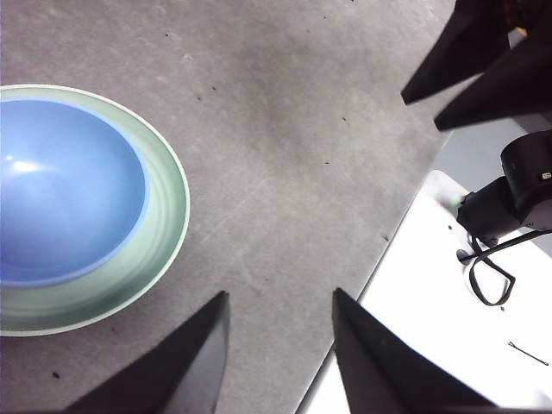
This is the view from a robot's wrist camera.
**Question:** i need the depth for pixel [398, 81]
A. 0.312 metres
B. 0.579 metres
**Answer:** B

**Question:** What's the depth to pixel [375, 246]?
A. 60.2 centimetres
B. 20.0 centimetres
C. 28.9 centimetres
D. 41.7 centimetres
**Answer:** D

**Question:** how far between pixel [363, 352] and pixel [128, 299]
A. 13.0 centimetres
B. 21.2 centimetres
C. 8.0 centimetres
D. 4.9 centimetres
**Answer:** B

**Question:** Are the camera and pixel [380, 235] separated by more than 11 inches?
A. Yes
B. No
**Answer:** A

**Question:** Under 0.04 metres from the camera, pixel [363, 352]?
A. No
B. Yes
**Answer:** A

